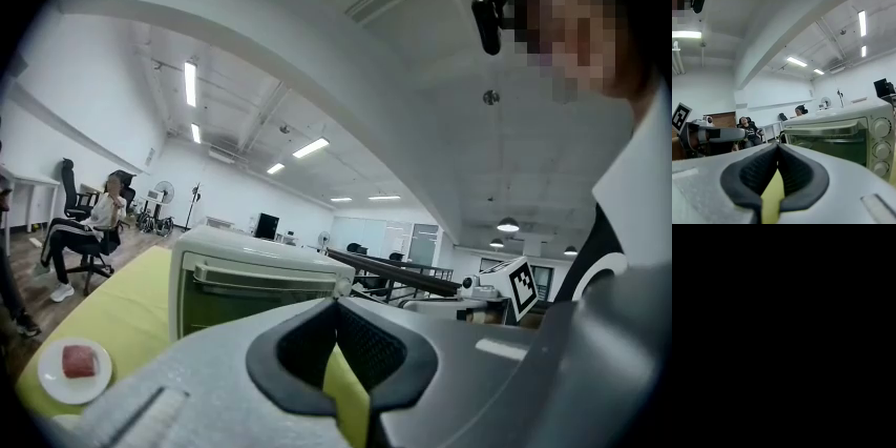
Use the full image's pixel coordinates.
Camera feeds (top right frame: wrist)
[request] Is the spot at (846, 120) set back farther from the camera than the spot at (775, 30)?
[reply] no
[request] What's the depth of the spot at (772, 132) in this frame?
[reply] around 373 cm
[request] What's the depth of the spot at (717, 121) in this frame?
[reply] around 239 cm
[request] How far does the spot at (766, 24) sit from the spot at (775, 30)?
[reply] around 40 cm
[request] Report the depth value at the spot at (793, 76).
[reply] around 491 cm
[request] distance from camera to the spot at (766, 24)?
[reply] around 120 cm
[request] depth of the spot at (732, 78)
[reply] around 274 cm
